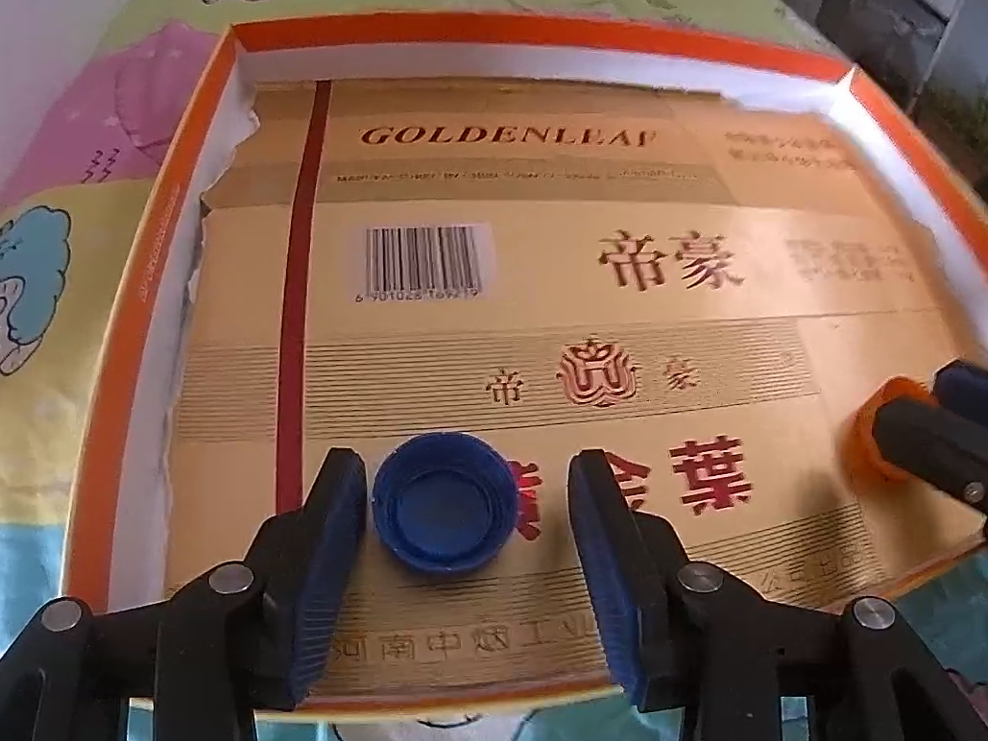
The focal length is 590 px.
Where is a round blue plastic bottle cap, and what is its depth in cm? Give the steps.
Position in the image: (445, 509)
Opposite edges: (372, 504), (518, 504)
Size in pixels = 518 - 372 = 146 px
Actual size ~ 3.0 cm
Distance from the camera = focal length * actual size / size in pixels = 590 * 3.0 / 146 = 12.1 cm
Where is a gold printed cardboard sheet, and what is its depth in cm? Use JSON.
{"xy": [579, 269], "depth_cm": 17.0}
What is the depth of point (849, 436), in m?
0.146
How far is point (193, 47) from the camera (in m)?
0.250
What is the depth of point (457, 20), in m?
0.218
